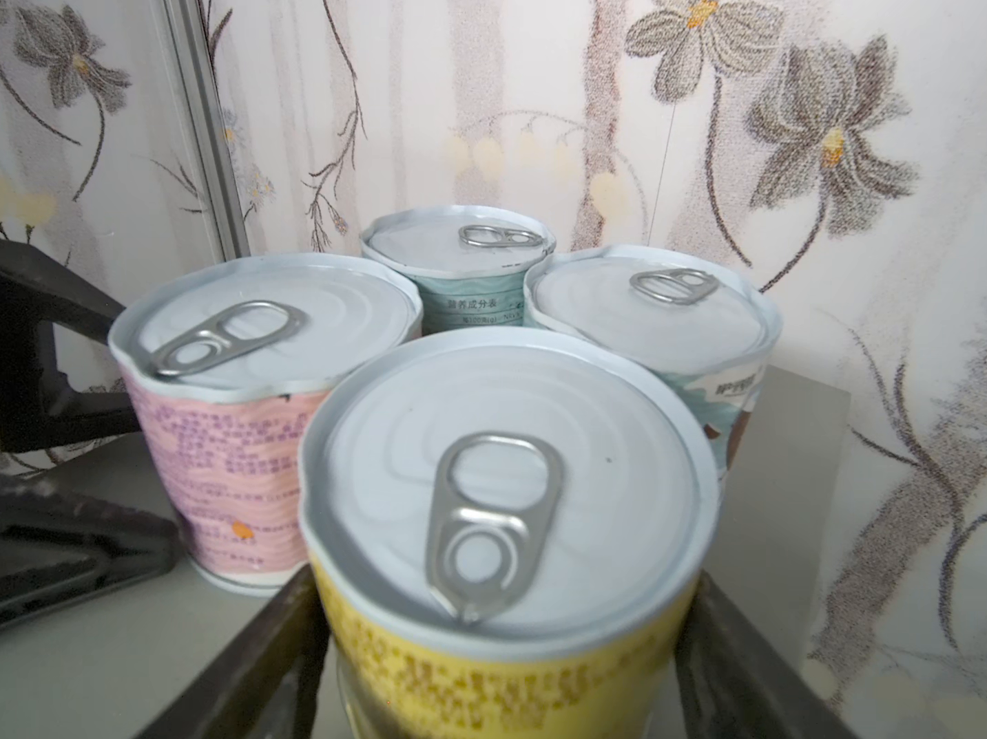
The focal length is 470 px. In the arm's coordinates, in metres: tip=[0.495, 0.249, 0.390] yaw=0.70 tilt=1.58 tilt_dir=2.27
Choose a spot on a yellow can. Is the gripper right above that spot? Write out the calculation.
Yellow can: at (509, 474)
Spot straight below the gripper: (492, 591)
Error right in the picture ≈ 0.002 m
Error up in the picture ≈ -0.001 m
Picture right, in the arm's axes = (cos(yaw), sin(yaw)) = (cos(0.70), sin(0.70)) = (0.765, 0.644)
Picture up, in the arm's axes = (-sin(yaw), cos(yaw)) = (-0.644, 0.765)
Move = error right * picture right + error up * picture up = 0.002 * (0.765, 0.644) + (-0.001) * (-0.644, 0.765) = (0.002, 0.001) m
Goal = tip + move = (0.495, 0.249) + (0.002, 0.001) = (0.497, 0.250) m
Length of the move = sqrt(0.002^2 + 0.001^2) = 0.002 m
Lined up (within 0.02 m)? 0.002 < 0.02, so yes
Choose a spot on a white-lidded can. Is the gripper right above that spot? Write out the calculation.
White-lidded can: at (233, 348)
Spot straight below the gripper: (492, 591)
Error right in the picture ≈ -0.063 m
Error up in the picture ≈ 0.036 m
Picture right, in the arm's axes = (cos(yaw), sin(yaw)) = (cos(0.70), sin(0.70)) = (0.765, 0.644)
Picture up, in the arm's axes = (-sin(yaw), cos(yaw)) = (-0.644, 0.765)
Move = error right * picture right + error up * picture up = -0.063 * (0.765, 0.644) + 0.036 * (-0.644, 0.765) = (-0.071, -0.013) m
Goal = tip + move = (0.495, 0.249) + (-0.071, -0.013) = (0.424, 0.236) m
Length of the move = sqrt((-0.071)^2 + (-0.013)^2) = 0.072 m
Lined up (within 0.02 m)? 0.072 >= 0.02, so no
